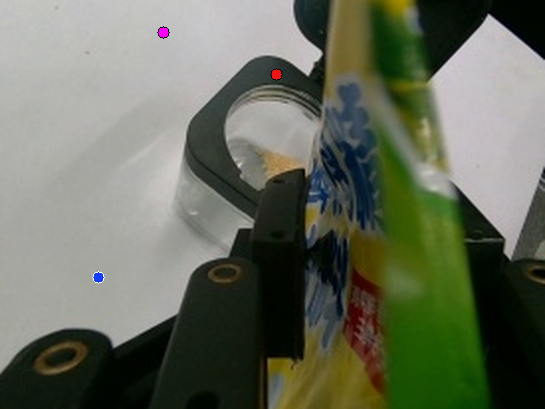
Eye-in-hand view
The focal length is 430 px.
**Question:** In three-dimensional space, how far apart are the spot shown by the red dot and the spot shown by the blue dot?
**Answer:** 14.0 centimeters

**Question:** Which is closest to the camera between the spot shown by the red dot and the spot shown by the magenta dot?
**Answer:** the spot shown by the red dot

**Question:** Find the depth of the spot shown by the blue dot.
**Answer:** 23.5 centimeters

